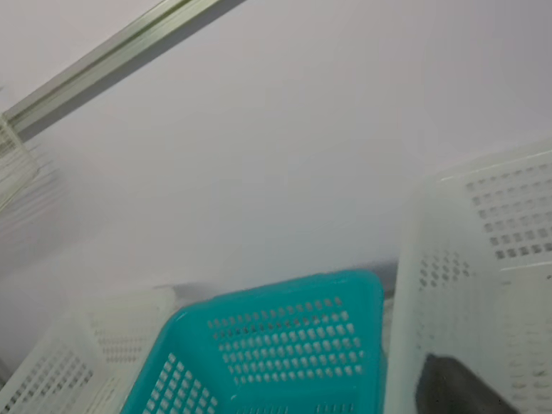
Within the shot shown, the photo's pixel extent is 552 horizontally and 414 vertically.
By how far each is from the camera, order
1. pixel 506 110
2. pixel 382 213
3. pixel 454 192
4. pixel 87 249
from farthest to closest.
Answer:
1. pixel 87 249
2. pixel 382 213
3. pixel 454 192
4. pixel 506 110

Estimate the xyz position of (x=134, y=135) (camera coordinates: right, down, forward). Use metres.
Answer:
(-0.174, -0.082, 0.564)

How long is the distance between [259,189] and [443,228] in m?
0.194

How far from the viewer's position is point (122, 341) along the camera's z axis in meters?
0.720

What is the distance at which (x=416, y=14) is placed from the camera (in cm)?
45.4

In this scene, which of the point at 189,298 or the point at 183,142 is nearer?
the point at 183,142

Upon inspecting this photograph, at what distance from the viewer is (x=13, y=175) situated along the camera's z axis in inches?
23.62

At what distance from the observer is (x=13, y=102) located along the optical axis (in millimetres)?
562

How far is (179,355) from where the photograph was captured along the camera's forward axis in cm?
56.9

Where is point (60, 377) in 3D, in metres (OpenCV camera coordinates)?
(-0.320, 0.231, 0.715)

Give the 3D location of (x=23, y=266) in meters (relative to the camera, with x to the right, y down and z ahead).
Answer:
(-0.397, 0.089, 0.725)

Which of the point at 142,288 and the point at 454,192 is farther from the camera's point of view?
the point at 142,288

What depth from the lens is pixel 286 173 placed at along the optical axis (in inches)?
22.24

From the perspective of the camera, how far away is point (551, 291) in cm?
50.6

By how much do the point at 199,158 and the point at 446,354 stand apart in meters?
0.303

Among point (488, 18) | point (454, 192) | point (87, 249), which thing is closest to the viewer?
point (488, 18)

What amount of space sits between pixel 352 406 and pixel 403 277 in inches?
5.61

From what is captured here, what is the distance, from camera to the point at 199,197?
60.0 cm

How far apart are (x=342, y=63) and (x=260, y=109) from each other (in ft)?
0.323

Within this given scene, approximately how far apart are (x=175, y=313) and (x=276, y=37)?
1.103 feet

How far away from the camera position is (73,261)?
2.299 ft

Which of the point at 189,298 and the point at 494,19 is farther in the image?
the point at 189,298

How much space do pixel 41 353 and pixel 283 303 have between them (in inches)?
16.07
